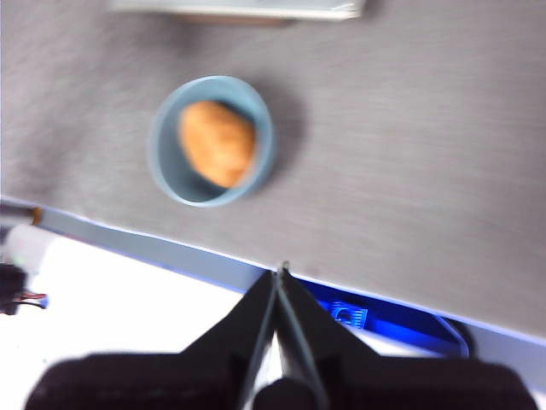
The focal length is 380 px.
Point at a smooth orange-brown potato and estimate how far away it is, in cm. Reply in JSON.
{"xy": [215, 136], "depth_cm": 33.9}
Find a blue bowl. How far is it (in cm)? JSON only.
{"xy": [173, 172], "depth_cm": 37.5}
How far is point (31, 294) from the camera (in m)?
0.481
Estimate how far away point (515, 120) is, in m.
0.300
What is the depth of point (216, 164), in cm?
34.2
